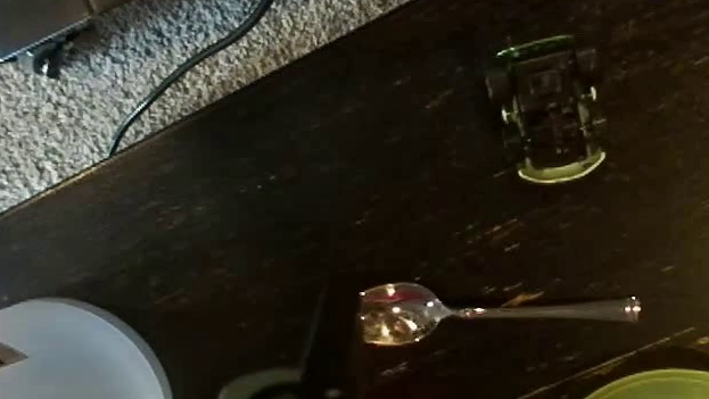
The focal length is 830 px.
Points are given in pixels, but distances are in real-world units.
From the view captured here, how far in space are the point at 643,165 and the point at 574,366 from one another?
144 millimetres

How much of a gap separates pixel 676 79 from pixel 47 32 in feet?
2.112

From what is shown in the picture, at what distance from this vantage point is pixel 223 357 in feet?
1.962

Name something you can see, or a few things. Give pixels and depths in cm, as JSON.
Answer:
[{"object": "counter", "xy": [337, 180], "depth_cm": 55.2}, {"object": "toy car", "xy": [547, 110], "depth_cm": 51.6}]

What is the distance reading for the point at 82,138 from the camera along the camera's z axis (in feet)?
3.449

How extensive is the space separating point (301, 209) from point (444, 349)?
5.35 inches

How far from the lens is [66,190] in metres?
0.593

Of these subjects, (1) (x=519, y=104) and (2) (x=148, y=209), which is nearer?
(1) (x=519, y=104)

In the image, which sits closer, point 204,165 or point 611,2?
point 611,2

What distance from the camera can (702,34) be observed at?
1.600 ft

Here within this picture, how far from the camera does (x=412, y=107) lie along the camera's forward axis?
1.744ft

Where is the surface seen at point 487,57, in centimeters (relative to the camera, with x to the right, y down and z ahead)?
(8.3, -8.9, 51.6)

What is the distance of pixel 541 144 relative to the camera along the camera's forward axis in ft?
1.709

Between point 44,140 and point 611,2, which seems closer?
point 611,2

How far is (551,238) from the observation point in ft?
1.748

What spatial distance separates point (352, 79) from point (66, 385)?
10.10 inches

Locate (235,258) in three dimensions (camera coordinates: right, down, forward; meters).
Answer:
(-0.080, 0.041, 0.579)

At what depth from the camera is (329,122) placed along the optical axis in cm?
54.4
